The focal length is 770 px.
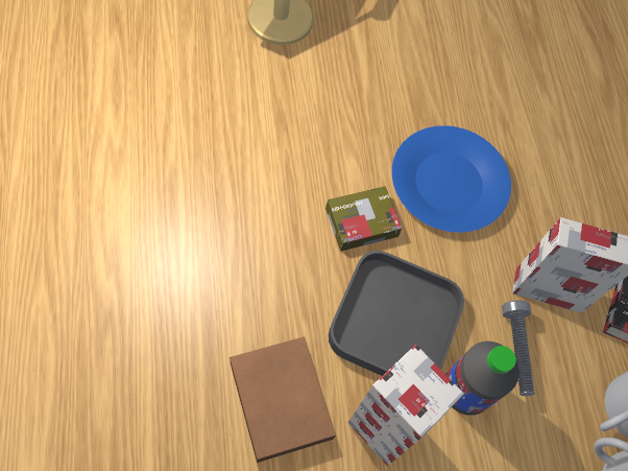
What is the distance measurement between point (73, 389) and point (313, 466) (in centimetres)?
31.6

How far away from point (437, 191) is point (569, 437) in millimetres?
381

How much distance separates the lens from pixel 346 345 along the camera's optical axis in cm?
103.3

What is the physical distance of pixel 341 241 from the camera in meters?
1.071

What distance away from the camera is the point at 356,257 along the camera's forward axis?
3.579 feet

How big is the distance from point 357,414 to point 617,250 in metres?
0.373

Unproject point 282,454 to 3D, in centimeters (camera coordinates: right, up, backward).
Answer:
(-3.9, -27.1, -96.6)

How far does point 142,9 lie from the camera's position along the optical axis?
48.68 inches

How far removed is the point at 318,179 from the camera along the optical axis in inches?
44.78

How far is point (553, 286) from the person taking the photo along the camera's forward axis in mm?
1038

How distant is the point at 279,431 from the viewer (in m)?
0.955

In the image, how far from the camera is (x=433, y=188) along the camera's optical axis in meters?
1.145

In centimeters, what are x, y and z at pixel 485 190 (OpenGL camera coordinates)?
(25.6, 6.7, -114.9)

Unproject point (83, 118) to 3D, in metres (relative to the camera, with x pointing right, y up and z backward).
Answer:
(-0.341, 0.174, -1.143)

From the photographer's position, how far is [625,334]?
106.2 centimetres
